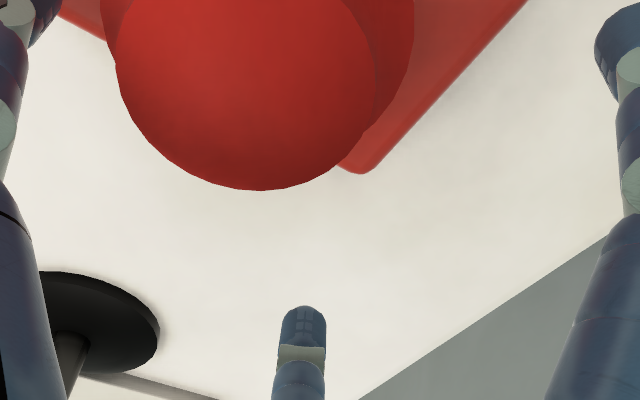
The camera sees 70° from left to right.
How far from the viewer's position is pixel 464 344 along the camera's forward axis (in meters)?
0.970

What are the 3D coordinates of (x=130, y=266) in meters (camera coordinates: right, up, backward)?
(-0.115, -0.040, -0.279)

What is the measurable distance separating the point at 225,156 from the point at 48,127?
17.8cm

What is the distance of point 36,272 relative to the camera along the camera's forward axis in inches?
2.47

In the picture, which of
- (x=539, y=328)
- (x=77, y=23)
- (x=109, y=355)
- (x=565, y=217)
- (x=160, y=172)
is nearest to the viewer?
(x=77, y=23)

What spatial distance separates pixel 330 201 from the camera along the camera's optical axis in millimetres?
245

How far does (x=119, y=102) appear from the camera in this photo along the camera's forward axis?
206 millimetres

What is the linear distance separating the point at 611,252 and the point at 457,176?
171mm

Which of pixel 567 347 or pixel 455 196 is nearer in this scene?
pixel 567 347

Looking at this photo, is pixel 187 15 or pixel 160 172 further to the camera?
pixel 160 172

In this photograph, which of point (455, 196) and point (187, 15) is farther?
point (455, 196)

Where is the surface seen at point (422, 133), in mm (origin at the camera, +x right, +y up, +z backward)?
(48, 31, -217)

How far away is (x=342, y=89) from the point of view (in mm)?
74

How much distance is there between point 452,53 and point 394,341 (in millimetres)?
244

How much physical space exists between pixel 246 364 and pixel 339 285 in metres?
0.118

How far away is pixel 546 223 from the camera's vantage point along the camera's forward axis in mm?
256

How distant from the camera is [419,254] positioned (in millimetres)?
272

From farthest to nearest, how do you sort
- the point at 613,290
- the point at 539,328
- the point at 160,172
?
the point at 539,328 → the point at 160,172 → the point at 613,290

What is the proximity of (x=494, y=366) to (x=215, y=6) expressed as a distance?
3.132 feet

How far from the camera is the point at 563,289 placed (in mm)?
827

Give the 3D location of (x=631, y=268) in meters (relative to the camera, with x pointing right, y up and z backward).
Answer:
(0.041, -0.009, -0.060)

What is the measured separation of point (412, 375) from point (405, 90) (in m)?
1.034

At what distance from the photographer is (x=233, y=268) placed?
0.919 ft
